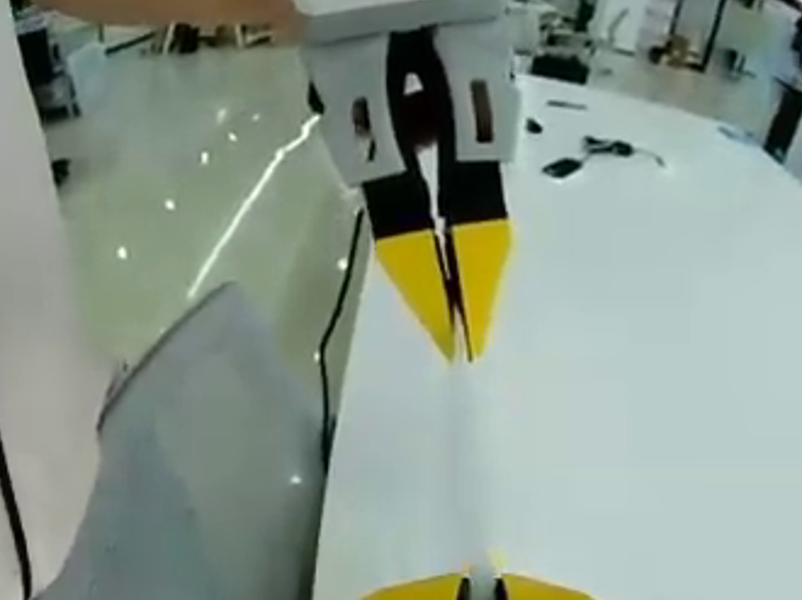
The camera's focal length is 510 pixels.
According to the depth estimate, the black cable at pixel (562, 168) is 94 centimetres from the camera.
